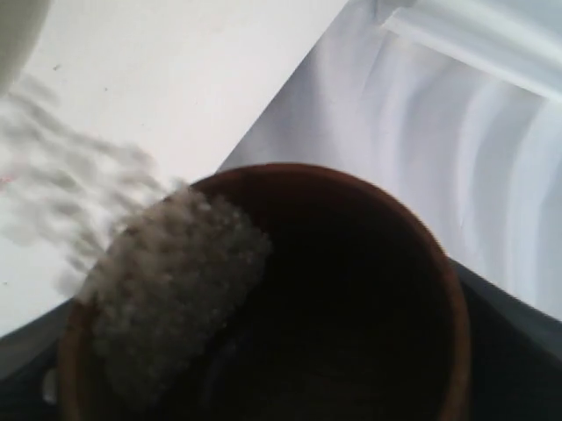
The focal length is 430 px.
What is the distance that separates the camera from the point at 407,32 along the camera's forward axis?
867mm

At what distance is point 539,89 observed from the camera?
881 millimetres

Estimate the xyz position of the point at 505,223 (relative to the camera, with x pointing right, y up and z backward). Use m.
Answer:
(0.405, -0.055, -0.787)

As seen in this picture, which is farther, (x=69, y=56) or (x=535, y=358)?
(x=69, y=56)

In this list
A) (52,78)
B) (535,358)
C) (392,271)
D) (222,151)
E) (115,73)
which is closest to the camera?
(535,358)

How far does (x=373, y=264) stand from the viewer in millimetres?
107

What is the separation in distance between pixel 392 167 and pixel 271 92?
0.325 m

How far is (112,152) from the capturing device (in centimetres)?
31.6

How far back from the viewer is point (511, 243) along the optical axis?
0.779 m

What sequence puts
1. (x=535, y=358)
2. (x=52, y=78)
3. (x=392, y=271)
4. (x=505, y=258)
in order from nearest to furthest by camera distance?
(x=535, y=358), (x=392, y=271), (x=52, y=78), (x=505, y=258)

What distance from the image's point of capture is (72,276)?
38.3cm

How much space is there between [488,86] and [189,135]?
2.272 feet

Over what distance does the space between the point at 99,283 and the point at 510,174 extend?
0.866m

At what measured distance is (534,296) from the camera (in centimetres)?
76.3

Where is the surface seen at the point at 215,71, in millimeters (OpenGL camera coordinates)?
(-57, 107, -384)

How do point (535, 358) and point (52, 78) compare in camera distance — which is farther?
point (52, 78)

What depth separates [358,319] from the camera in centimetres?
12.0

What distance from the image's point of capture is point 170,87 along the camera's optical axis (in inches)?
13.11

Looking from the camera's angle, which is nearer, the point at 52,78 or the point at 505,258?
the point at 52,78

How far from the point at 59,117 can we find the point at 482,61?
0.855 meters

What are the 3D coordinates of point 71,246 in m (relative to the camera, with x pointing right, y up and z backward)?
(-0.167, -0.043, -0.348)

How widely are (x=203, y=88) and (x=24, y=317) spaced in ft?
0.788
